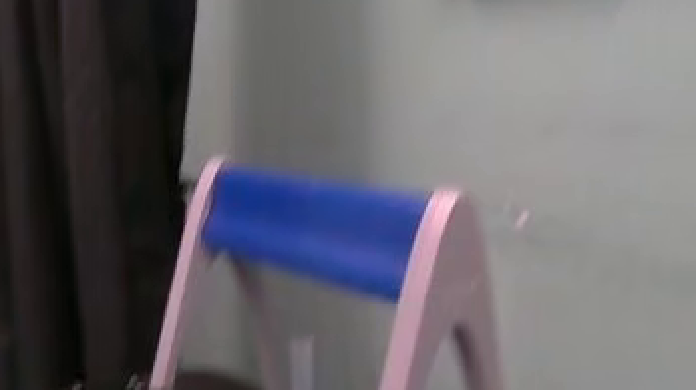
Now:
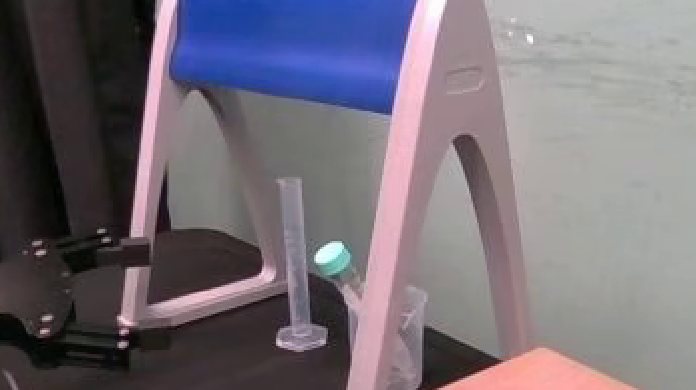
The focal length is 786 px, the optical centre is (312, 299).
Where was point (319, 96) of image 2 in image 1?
[335, 280]
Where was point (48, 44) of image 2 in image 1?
[85, 193]
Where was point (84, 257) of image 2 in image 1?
out of view
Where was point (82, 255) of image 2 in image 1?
out of view
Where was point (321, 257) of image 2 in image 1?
out of view
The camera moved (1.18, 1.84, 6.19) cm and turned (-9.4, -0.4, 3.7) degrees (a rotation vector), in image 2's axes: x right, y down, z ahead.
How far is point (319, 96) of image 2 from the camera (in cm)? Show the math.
Same point in image 1: (335, 280)
Lens distortion: small
With the camera's turn undone = (335, 280) rotated by (9.4, 0.4, -3.7) degrees = (335, 148)
Disparity in y = 148 − 96 = 52 px
Pixels from centre = 148 − 299 = -151 px
Depth = (focal length × move down − pixels from centre × move ahead) ÷ disparity = (786 × 1.84 − (-151) × 6.19) ÷ 52 = (1446.24 − (-934.69)) ÷ 52 = 2380.93 ÷ 52 = 45.8 cm
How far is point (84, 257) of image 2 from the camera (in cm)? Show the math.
Same point in image 1: out of view, so can't triangulate
Depth ≈ 48.6 cm
